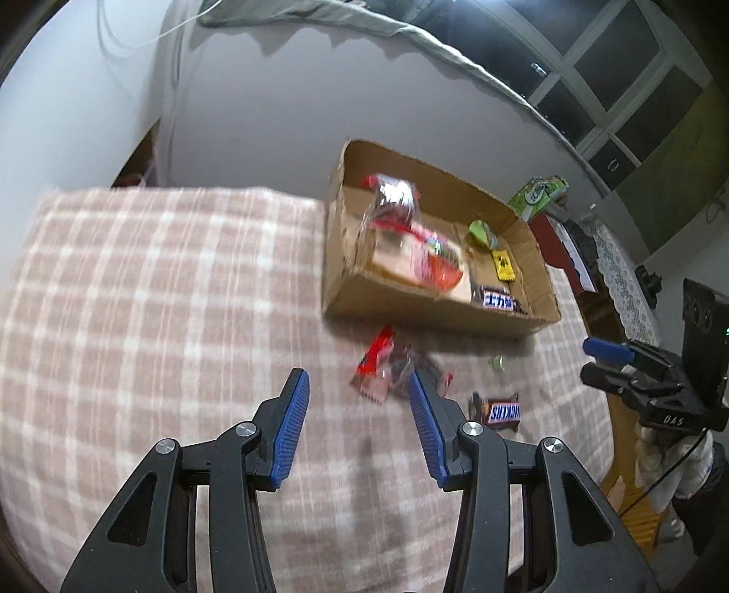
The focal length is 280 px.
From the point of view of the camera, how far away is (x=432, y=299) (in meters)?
0.18

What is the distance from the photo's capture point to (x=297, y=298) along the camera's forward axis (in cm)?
21.1

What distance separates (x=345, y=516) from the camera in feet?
0.48

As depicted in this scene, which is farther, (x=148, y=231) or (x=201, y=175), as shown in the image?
(x=201, y=175)

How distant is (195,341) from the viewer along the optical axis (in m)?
0.16

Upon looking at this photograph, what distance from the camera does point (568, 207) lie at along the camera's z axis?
0.89 metres

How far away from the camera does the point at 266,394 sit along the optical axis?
0.555ft

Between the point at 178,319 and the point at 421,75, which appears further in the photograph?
the point at 421,75

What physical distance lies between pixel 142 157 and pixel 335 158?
502mm

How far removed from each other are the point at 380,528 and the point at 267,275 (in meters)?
0.21

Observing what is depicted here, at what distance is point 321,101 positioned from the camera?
1.641ft

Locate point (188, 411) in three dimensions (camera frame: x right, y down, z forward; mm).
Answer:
(-106, 67, 142)

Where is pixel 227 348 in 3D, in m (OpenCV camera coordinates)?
(-0.088, 0.030, 0.172)

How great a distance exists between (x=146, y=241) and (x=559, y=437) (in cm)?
48.1

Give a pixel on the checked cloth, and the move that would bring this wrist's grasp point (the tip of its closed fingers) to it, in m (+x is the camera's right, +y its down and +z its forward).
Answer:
[137,319], offset (-0.154, -0.023, 0.020)

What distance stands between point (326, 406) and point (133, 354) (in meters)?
0.14

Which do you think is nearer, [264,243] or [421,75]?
[264,243]

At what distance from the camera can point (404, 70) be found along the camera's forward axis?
0.45 meters
